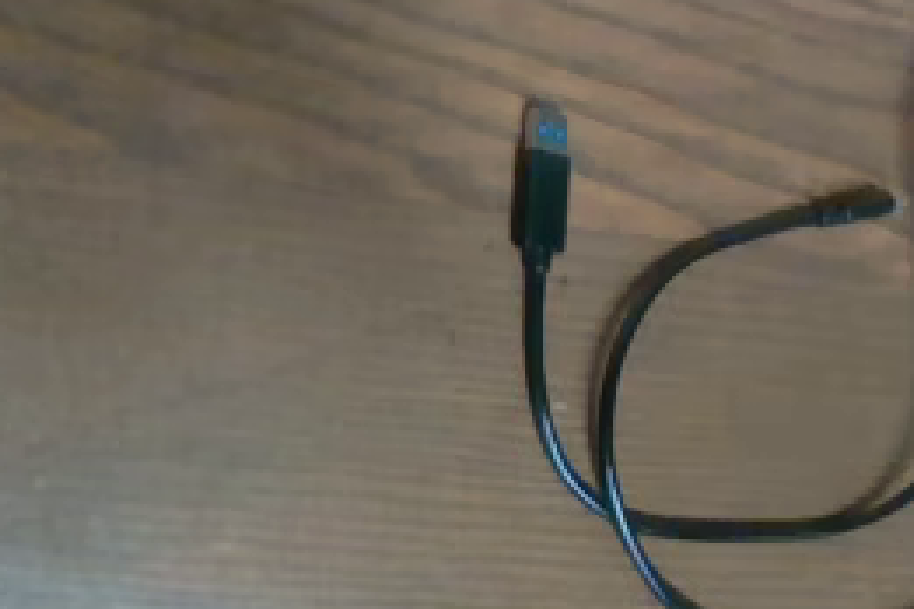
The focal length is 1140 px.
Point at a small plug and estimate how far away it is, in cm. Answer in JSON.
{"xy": [541, 155], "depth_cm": 31.9}
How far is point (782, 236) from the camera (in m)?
0.350
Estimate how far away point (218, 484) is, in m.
0.294
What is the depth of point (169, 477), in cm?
29.0
